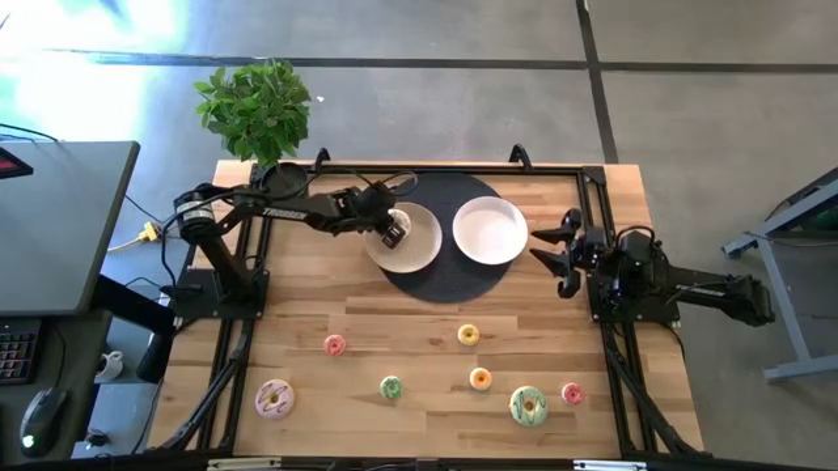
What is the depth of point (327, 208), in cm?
83.9
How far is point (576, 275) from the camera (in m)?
0.805
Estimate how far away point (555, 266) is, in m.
0.858
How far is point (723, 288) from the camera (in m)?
0.825
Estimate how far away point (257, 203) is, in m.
0.720
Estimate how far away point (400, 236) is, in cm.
98.2
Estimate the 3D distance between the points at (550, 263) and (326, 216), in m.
0.464
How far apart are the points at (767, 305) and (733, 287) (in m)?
0.101
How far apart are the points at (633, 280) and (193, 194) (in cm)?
85.7
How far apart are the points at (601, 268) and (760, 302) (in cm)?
33.7
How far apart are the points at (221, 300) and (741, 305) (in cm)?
110.0
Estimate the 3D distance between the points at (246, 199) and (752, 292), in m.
0.973
